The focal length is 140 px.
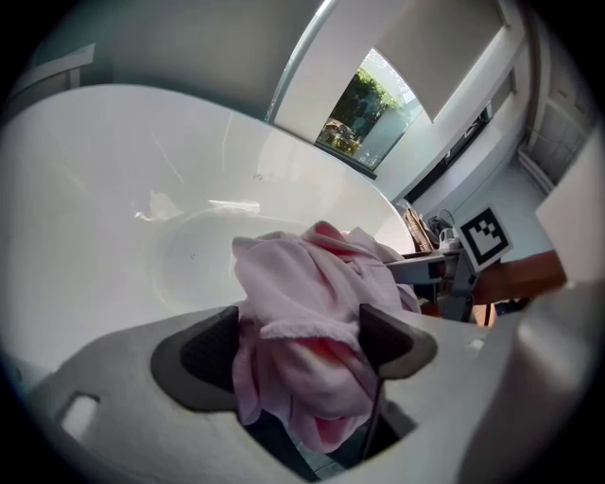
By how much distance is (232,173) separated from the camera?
1.684ft

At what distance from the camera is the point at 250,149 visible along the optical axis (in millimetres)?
470

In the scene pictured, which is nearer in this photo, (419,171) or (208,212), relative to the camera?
(208,212)

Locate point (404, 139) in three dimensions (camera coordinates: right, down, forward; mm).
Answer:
(842, -817, 883)

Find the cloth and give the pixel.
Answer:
(302, 312)

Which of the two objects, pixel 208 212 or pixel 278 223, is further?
pixel 278 223

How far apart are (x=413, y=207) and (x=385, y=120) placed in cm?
118.8

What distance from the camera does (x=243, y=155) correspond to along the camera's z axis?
47.6 centimetres

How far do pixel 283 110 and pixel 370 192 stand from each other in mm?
534

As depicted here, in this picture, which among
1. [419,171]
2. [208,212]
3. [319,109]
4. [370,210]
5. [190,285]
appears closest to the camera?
[190,285]

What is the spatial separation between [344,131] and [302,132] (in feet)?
2.318

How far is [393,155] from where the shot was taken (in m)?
0.988

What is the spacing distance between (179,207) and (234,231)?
263 mm

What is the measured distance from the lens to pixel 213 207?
583 millimetres

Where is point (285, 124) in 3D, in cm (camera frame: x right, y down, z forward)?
(-6.6, -45.3, 47.5)

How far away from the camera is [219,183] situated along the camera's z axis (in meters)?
0.526

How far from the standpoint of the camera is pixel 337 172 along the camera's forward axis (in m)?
0.635

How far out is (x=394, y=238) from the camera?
1.783 ft
